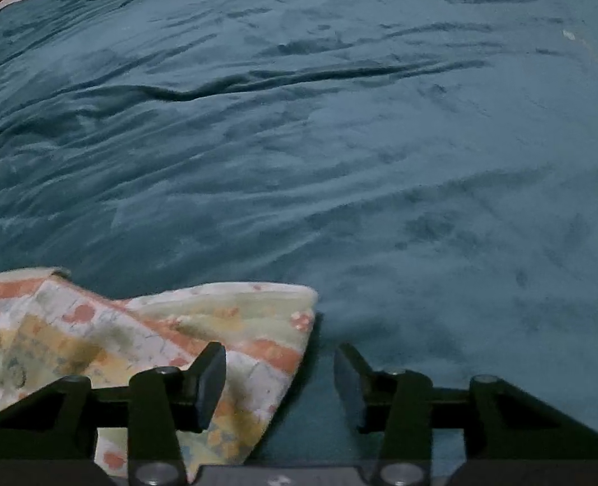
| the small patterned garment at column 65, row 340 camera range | 0.198 m |
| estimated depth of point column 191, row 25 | 0.659 m |
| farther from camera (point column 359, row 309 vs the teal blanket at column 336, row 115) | the teal blanket at column 336, row 115 |
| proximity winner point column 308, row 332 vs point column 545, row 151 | point column 308, row 332 |
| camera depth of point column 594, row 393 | 0.172 m |
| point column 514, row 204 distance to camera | 0.266 m |
